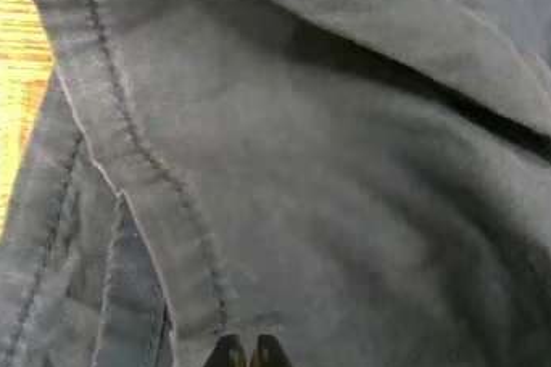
<question>Could you tell me how far to the left or right the garment at (398, 148) is from the fingers? Use a full sentence.</question>
<answer>I need to move sideways to line up with the garment at (398, 148), and the move is 4.2cm to the right.</answer>
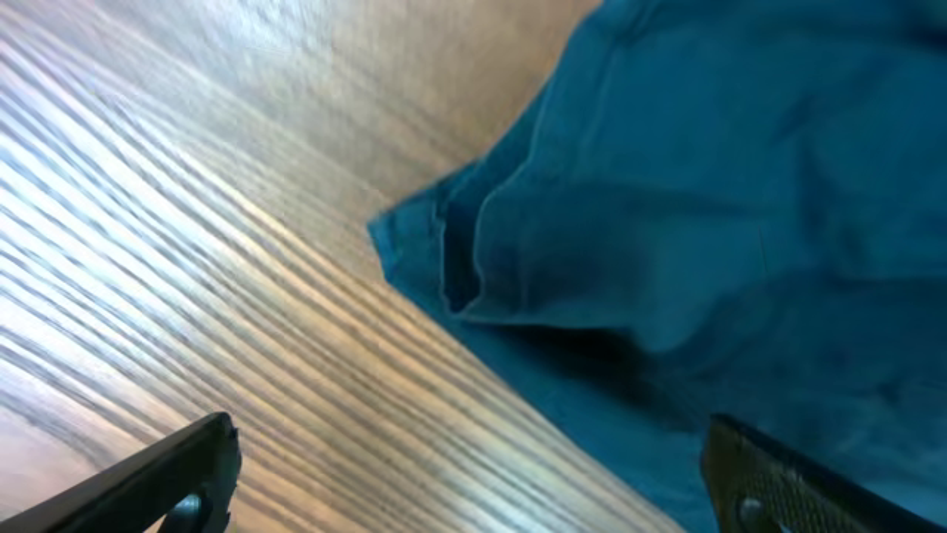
<question>Could you tell me how far to the left or right the navy cloth at (678, 256) is from the fingers? Use a full sentence.</question>
<answer>I need to move sideways to line up with the navy cloth at (678, 256), and the move is 7.7cm to the right.</answer>
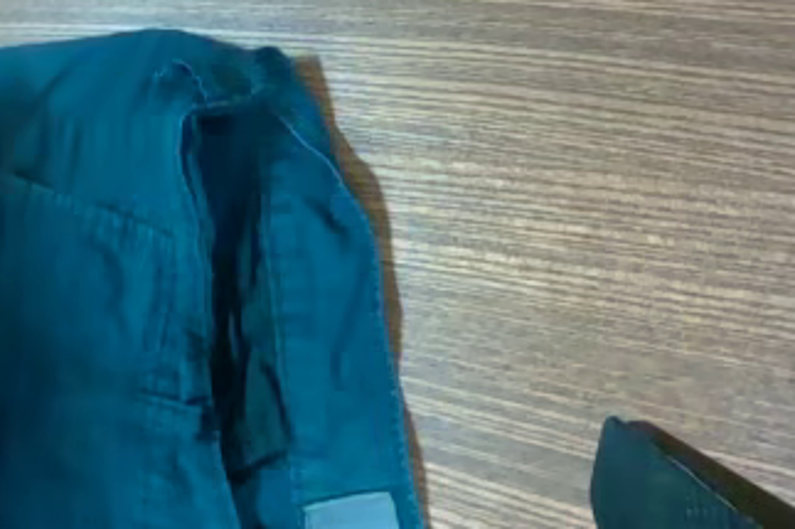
<question>Could you tell me how far to the left or right the garment at (25, 242) is from the fingers? Use a full sentence.</question>
<answer>I need to move sideways to line up with the garment at (25, 242), and the move is 10.2cm to the left.</answer>
